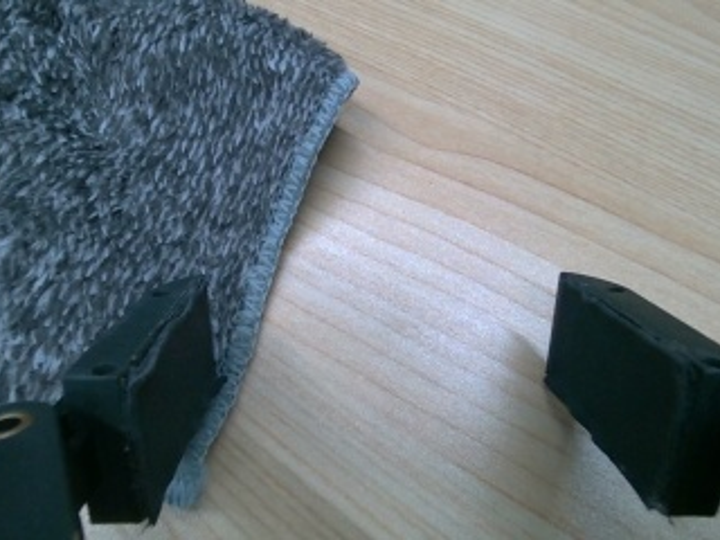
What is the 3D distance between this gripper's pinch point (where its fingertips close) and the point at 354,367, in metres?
0.019

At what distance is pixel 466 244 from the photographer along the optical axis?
5.16 inches

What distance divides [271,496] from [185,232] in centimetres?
6.1

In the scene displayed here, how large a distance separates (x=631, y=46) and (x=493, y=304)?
0.103 m

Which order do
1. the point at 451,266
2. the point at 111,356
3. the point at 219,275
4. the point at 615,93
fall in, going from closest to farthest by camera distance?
1. the point at 111,356
2. the point at 219,275
3. the point at 451,266
4. the point at 615,93

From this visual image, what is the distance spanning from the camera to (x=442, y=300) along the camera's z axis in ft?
0.411

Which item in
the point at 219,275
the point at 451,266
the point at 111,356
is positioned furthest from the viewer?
the point at 451,266

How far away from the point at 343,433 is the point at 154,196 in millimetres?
70

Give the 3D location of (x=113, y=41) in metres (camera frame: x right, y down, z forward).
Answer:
(-0.073, -0.068, 0.141)

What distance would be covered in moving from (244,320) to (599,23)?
0.151m

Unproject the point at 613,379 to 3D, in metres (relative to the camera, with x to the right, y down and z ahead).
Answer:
(0.040, 0.017, 0.078)

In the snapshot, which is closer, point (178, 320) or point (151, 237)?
point (178, 320)

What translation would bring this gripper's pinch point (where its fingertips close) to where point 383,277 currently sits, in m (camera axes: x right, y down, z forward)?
(0.002, -0.004, 0.015)

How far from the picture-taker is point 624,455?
0.075 m

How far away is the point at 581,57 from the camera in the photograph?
6.16 inches

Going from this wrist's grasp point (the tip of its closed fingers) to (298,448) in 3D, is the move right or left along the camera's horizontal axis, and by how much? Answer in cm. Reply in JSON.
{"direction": "left", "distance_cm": 1.9}

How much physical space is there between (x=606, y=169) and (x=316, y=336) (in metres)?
0.093

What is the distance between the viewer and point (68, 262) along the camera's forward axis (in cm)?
10.0

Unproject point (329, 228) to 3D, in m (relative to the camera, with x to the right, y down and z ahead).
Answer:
(-0.008, -0.011, 0.134)

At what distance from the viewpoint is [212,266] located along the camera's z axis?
0.105 metres

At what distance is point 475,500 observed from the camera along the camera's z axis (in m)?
0.106

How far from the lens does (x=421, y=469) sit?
0.357ft

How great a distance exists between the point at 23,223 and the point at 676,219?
0.554ft

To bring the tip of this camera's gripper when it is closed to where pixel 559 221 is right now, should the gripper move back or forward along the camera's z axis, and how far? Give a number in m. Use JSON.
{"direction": "forward", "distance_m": 0.020}

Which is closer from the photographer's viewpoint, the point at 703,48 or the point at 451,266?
the point at 451,266

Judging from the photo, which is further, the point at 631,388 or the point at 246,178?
the point at 246,178

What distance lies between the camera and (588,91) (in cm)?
15.0
